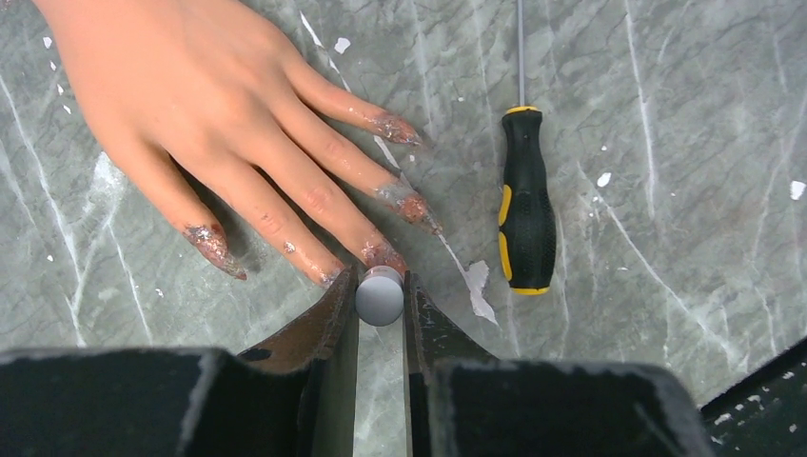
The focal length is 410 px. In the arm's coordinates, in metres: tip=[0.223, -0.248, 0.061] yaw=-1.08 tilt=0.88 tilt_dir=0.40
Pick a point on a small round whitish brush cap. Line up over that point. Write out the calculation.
Small round whitish brush cap: at (379, 292)
Spot straight below the gripper: (385, 279)
Error right in the image ≈ -0.004 m
Error up in the image ≈ 0.000 m
Image right, in the arm's axes = (cos(yaw), sin(yaw)) = (cos(-1.08), sin(-1.08)) = (0.471, -0.882)
Image up, in the arm's axes = (-sin(yaw), cos(yaw)) = (0.882, 0.471)
Move = error right × image right + error up × image up = -0.004 × (0.471, -0.882) + 0.000 × (0.882, 0.471) = (-0.002, 0.004) m
Target = tip + move = (0.223, -0.248) + (-0.002, 0.004) = (0.221, -0.244) m
Distance to move = √((-0.002)² + 0.004²) = 0.004 m
Lined up before moving (within 0.02 m)? 0.004 < 0.02, so yes
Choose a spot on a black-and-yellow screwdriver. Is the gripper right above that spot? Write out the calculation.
Black-and-yellow screwdriver: at (525, 213)
Spot straight below the gripper: (385, 279)
Error right in the image ≈ 0.063 m
Error up in the image ≈ 0.025 m
Image right, in the arm's axes = (cos(yaw), sin(yaw)) = (cos(-1.08), sin(-1.08)) = (0.471, -0.882)
Image up, in the arm's axes = (-sin(yaw), cos(yaw)) = (0.882, 0.471)
Move = error right × image right + error up × image up = 0.063 × (0.471, -0.882) + 0.025 × (0.882, 0.471) = (0.052, -0.044) m
Target = tip + move = (0.223, -0.248) + (0.052, -0.044) = (0.275, -0.292) m
Distance to move = √(0.052² + (-0.044)²) = 0.068 m
Lined up (within 0.02 m)? 0.068 ≥ 0.02, so no
